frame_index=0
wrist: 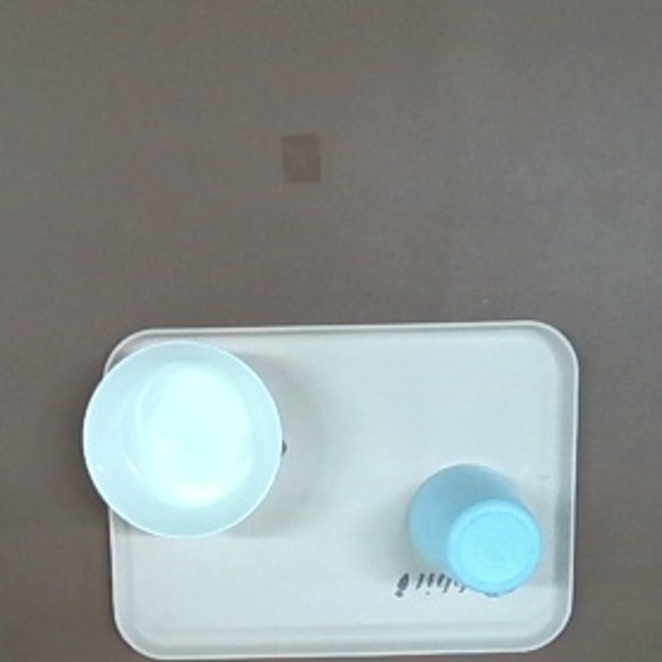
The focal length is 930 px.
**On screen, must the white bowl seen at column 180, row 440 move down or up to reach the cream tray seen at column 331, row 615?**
down

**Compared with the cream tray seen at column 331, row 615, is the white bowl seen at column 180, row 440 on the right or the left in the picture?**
left

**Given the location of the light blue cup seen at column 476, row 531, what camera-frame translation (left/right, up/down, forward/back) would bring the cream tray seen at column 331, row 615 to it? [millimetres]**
73mm right; 63mm up; 101mm back

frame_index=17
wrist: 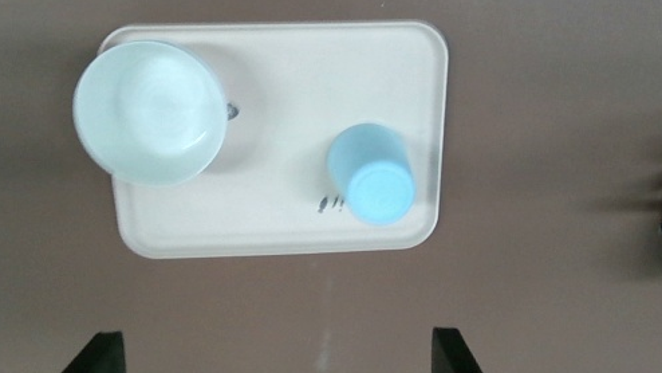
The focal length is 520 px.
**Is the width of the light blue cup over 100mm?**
no

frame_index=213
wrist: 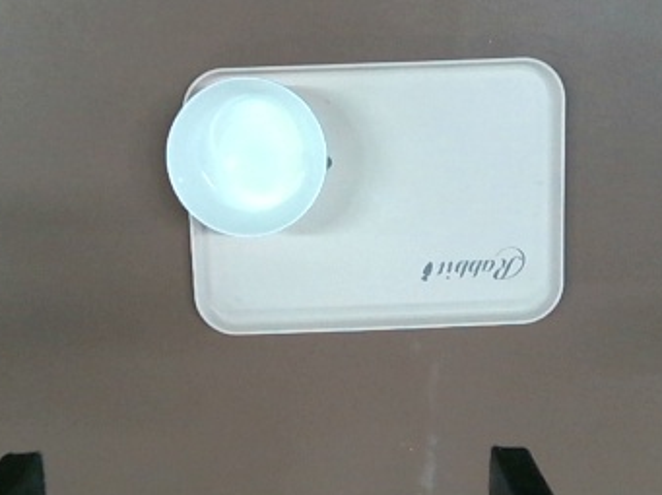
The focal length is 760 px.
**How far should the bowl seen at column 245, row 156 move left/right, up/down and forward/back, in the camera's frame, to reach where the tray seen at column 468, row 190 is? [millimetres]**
180mm right; 28mm down; 25mm forward

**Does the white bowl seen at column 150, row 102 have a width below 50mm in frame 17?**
no

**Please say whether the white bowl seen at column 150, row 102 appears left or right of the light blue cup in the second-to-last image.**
left

